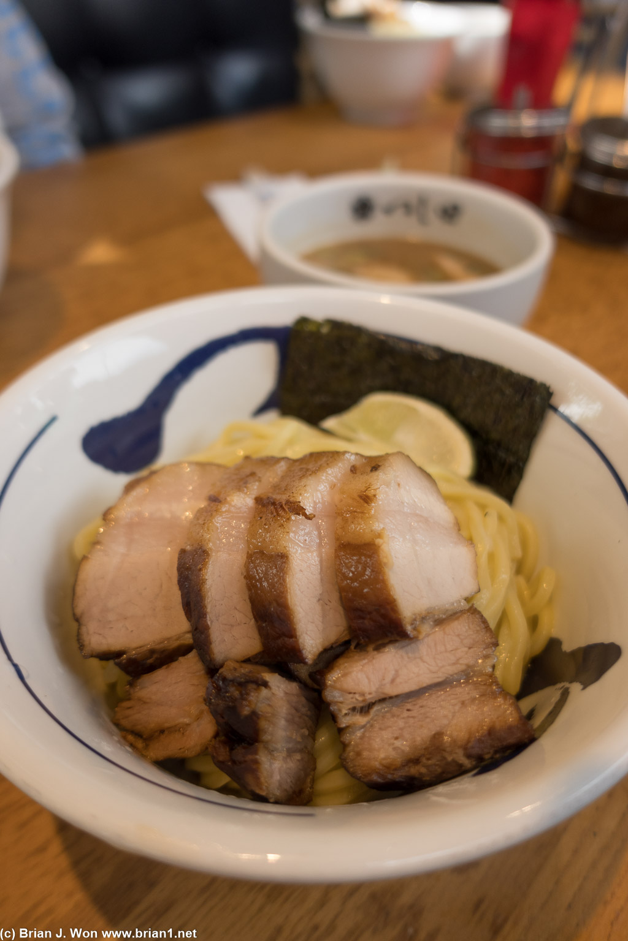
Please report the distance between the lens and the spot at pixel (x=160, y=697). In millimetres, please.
Roughly 210 millimetres from the viewpoint.

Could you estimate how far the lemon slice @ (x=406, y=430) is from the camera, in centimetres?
The lemon slice @ (x=406, y=430) sits about 26.6 centimetres away.

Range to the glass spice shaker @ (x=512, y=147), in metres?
Somewhere near 0.443 metres.

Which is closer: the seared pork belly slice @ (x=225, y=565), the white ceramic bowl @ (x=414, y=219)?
The seared pork belly slice is nearer the lens.

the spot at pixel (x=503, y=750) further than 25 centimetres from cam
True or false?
false

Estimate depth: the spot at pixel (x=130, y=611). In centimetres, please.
Close to 22.0 centimetres.

